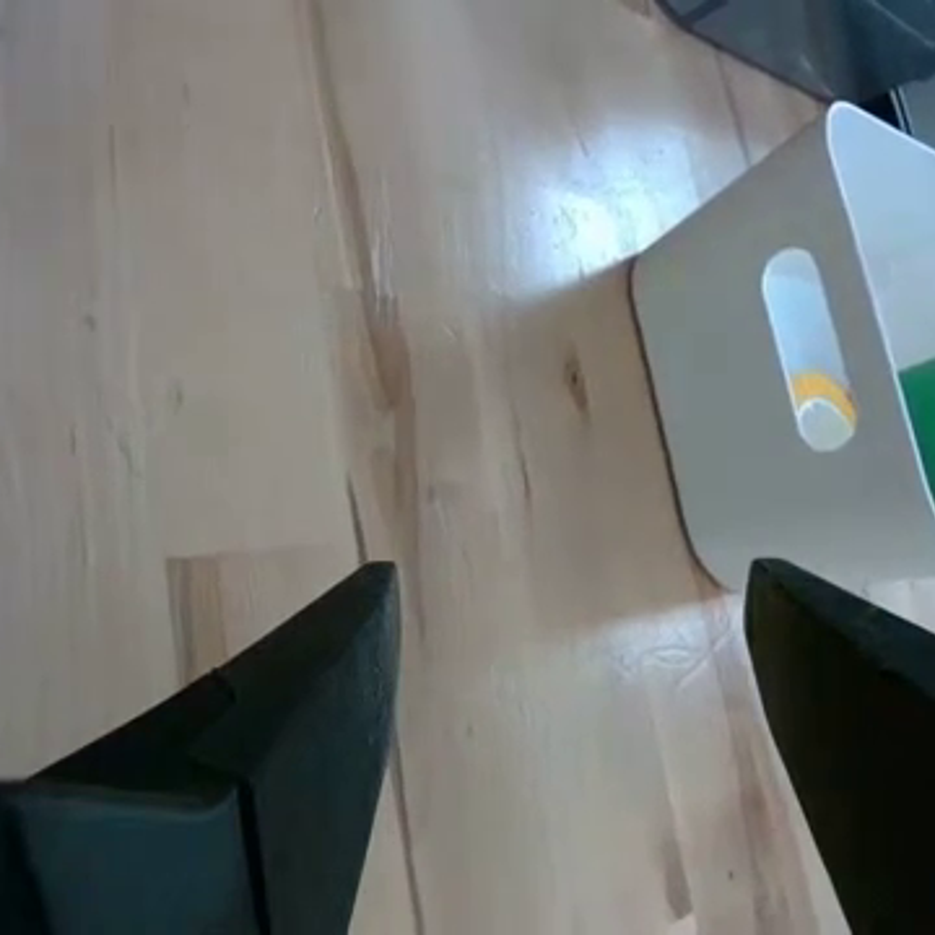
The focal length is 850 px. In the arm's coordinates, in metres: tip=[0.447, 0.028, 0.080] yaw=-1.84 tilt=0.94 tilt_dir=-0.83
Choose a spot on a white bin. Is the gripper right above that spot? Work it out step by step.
White bin: at (845, 232)
Spot straight below the gripper: (299, 689)
Gap right in the picture ≈ 0.106 m
Gap up in the picture ≈ 0.119 m
Picture right, in the arm's axes = (cos(yaw), sin(yaw)) = (cos(-1.84), sin(-1.84)) = (-0.266, -0.964)
Picture up, in the arm's axes = (-sin(yaw), cos(yaw)) = (0.964, -0.266)
Move = gap right * picture right + gap up * picture up = 0.106 * (-0.266, -0.964) + 0.119 * (0.964, -0.266) = (0.087, -0.134) m
Goal = tip + move = (0.447, 0.028) + (0.087, -0.134) = (0.534, -0.106) m
Length of the move = sqrt(0.087^2 + (-0.134)^2) = 0.160 m
Lined up (within 0.02 m)? 0.160 >= 0.02, so no
